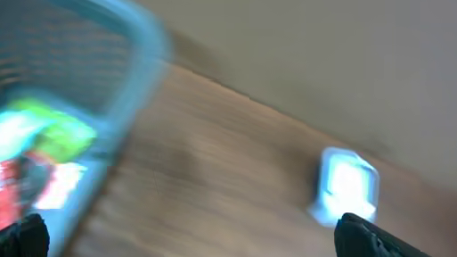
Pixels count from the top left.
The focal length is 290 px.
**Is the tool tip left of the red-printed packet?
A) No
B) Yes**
A

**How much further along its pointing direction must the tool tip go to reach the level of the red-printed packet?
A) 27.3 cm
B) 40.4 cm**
A

